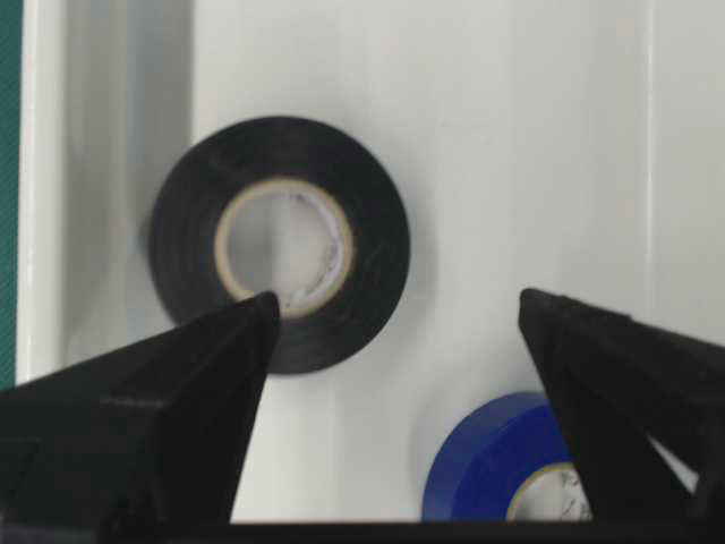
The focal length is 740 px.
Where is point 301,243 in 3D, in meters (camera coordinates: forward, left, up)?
(0.224, 0.017, 0.012)

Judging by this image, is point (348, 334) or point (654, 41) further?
point (654, 41)

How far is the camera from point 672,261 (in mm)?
255

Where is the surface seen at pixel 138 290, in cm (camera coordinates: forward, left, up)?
(20.7, 6.2, -0.2)

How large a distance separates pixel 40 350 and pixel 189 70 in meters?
0.095

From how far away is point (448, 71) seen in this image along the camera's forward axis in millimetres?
240

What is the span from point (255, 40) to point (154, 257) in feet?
0.246

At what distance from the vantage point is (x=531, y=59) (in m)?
0.249

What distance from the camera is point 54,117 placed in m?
0.162

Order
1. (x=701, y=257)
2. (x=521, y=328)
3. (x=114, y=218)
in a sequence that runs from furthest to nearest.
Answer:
(x=701, y=257) → (x=114, y=218) → (x=521, y=328)

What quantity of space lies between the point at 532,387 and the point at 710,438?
167 millimetres

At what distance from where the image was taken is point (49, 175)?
161 millimetres

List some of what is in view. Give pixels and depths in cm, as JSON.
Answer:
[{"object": "blue roll", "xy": [499, 460], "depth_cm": 22.4}]

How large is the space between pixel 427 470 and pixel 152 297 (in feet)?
0.337

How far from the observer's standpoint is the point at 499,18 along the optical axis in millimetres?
246

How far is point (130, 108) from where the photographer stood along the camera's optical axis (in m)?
0.207

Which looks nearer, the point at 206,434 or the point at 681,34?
the point at 206,434

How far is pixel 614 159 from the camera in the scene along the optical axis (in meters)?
0.258
